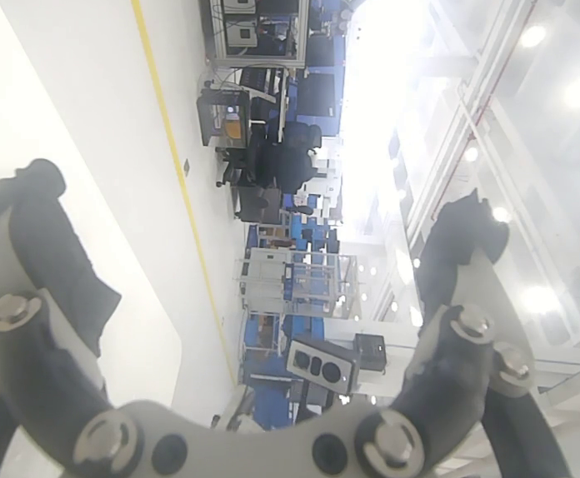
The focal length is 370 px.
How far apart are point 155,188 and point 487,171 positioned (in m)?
5.249

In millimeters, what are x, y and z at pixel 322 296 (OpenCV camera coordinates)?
(461, 818, 5987)

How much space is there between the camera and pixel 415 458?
0.070m

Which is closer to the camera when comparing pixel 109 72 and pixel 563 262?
pixel 109 72

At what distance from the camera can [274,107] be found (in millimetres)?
3337

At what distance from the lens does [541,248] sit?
495.6cm

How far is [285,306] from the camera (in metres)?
5.848

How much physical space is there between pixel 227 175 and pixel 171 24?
6.310 ft

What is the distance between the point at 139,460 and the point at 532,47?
6.411 meters

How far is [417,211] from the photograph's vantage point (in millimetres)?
6874

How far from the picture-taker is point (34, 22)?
1087 millimetres

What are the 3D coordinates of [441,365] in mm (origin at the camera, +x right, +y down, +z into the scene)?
(31, 25, 85)

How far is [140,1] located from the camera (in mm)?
1724

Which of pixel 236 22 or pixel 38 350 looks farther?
pixel 236 22

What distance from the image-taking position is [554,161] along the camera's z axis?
4779 mm

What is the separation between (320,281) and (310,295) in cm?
25.9

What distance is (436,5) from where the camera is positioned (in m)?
6.114

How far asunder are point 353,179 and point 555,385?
12.667 ft

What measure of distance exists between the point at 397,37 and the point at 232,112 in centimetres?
415.8

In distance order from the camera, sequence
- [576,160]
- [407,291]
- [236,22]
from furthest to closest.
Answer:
1. [407,291]
2. [576,160]
3. [236,22]

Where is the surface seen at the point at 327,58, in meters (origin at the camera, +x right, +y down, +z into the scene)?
(0.354, -1.744, 3.384)

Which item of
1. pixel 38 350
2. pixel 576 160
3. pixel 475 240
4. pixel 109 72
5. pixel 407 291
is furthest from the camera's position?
pixel 407 291

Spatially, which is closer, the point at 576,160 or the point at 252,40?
the point at 252,40
